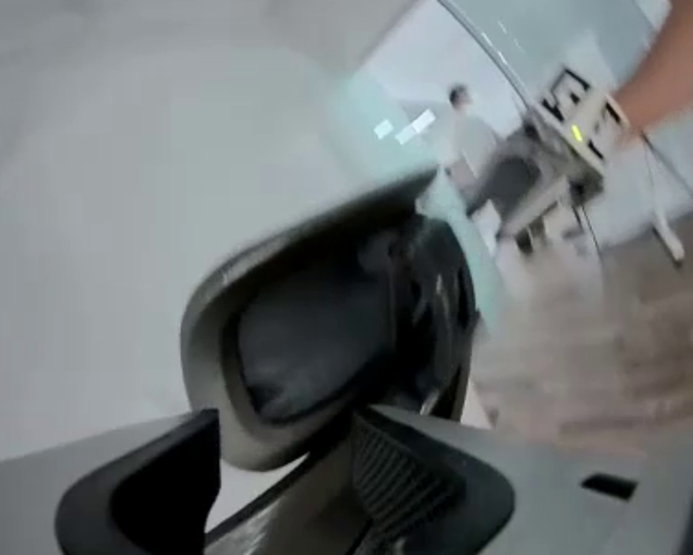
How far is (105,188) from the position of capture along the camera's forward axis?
2.202ft

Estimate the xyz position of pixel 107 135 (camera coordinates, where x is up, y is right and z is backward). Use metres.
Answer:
(0.530, -0.832, -0.706)

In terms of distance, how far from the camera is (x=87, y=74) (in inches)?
26.54

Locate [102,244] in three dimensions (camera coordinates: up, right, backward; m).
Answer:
(0.105, -0.723, -0.632)

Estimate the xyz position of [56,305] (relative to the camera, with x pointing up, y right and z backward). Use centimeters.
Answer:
(-7.7, -78.5, -50.7)

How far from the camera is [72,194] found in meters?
0.592

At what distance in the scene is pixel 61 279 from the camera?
53.1 centimetres

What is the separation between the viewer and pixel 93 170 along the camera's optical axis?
2.137 ft

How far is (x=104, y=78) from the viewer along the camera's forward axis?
72.5 centimetres

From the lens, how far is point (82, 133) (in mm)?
639

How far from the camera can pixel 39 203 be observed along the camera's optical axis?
0.515m

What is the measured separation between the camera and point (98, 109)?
2.272 ft

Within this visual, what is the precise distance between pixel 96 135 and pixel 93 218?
35.0 cm
